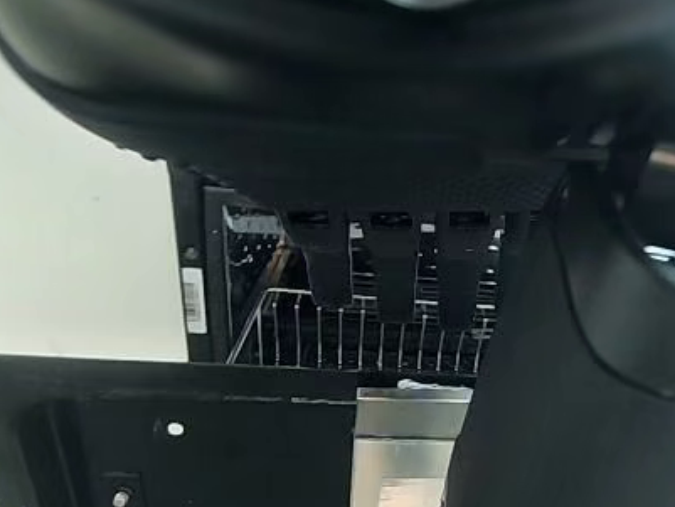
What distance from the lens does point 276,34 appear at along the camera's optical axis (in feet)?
0.176

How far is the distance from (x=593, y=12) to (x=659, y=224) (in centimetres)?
2.3

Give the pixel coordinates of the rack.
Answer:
(359, 336)

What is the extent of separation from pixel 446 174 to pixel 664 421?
0.138 ft

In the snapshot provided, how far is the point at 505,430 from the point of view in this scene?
67 millimetres

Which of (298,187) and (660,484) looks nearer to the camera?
(660,484)

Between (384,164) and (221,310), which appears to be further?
(221,310)

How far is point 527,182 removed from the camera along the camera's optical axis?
6.9cm

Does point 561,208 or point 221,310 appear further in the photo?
point 221,310

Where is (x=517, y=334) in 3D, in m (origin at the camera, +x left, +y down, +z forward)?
(-0.023, 0.010, 0.063)

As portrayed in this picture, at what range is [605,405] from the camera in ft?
0.182

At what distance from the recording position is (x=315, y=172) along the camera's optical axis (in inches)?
2.86

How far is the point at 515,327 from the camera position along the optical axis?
63 mm

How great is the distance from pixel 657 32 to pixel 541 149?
0.056 feet

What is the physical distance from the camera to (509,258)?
133 mm

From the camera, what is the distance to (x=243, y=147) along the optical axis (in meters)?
0.066

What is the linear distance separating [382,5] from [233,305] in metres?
0.453

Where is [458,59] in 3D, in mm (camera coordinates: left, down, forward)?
(-12, -19, 52)
